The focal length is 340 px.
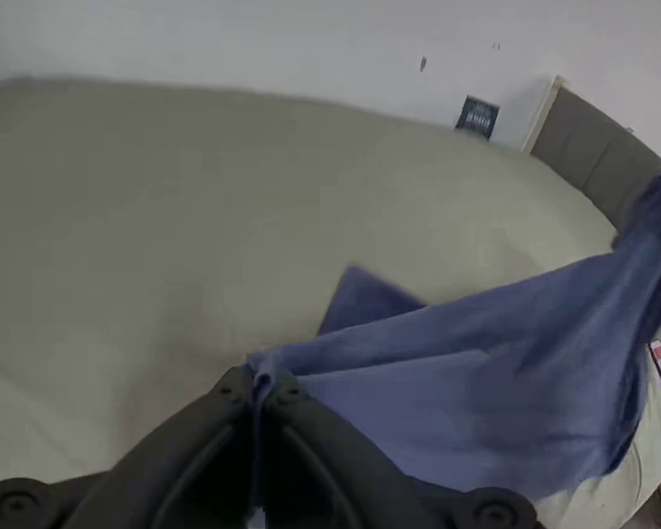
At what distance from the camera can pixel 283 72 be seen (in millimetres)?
905

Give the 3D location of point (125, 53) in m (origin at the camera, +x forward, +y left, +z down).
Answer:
(0.728, 0.570, -0.611)

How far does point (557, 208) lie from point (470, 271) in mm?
564

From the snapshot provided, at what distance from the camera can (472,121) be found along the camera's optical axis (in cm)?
117.3

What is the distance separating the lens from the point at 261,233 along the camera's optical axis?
0.443m

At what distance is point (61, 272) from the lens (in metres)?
0.299

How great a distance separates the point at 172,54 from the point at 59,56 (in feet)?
1.227

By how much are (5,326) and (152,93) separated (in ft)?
2.380

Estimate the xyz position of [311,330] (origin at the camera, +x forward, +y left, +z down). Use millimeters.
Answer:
(361, 19, 71)

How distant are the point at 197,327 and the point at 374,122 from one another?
2.615 feet

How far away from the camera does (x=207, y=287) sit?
1.169ft

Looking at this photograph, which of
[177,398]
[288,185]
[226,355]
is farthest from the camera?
[288,185]

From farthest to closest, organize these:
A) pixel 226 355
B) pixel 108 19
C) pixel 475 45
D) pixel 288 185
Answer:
pixel 475 45, pixel 108 19, pixel 288 185, pixel 226 355

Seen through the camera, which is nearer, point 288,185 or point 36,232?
point 36,232

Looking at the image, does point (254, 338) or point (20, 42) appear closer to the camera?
point (254, 338)

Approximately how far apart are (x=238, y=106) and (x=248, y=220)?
0.463 m

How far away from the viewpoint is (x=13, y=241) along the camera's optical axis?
29.6 centimetres

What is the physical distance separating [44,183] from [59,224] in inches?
4.57

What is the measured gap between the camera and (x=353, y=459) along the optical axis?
2.75 inches

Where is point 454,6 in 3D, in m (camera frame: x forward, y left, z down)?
(0.851, -0.447, -0.796)

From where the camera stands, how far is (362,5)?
31.70 inches

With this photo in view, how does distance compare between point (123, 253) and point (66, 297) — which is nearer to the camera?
point (66, 297)

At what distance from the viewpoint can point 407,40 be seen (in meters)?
0.910
